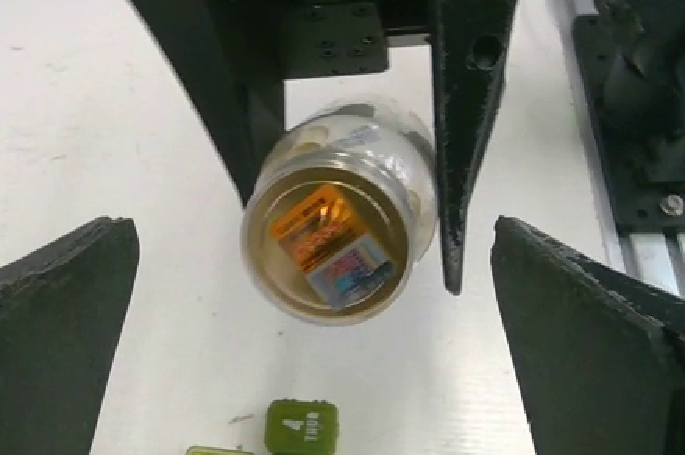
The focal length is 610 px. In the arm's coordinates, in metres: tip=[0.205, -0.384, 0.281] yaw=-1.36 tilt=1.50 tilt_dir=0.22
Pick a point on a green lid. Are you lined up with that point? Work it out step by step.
Green lid: pixel (300, 429)
Going straight down, the gripper lands at: (310, 232)
Error right in the picture ~ -0.040 m
Error up in the picture ~ 0.003 m
Picture right, in the arm's axes = (cos(yaw), sin(yaw)) = (cos(-1.36), sin(-1.36)) = (0.209, -0.978)
Picture up, in the arm's axes = (-sin(yaw), cos(yaw)) = (0.978, 0.209)
Move = error right * picture right + error up * picture up = -0.040 * (0.209, -0.978) + 0.003 * (0.978, 0.209) = (-0.005, 0.040) m
New position = tip + move = (0.205, -0.384) + (-0.005, 0.040) = (0.200, -0.344) m
Length of the move = sqrt((-0.005)**2 + 0.040**2) = 0.040 m
Lined up (within 0.02 m)? 0.040 >= 0.02, so no
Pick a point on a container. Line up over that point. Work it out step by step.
Container: pixel (342, 208)
Going straight down, the gripper lands at: (310, 232)
Error right in the picture ~ 0.010 m
Error up in the picture ~ -0.002 m
Picture right, in the arm's axes = (cos(yaw), sin(yaw)) = (cos(-1.36), sin(-1.36)) = (0.209, -0.978)
Picture up, in the arm's axes = (-sin(yaw), cos(yaw)) = (0.978, 0.209)
Move = error right * picture right + error up * picture up = 0.010 * (0.209, -0.978) + (-0.002) * (0.978, 0.209) = (0.000, -0.010) m
New position = tip + move = (0.205, -0.384) + (0.000, -0.010) = (0.205, -0.394) m
Length of the move = sqrt(0.000**2 + (-0.010)**2) = 0.010 m
Lined up before moving (within 0.02 m)? 0.010 < 0.02, so yes
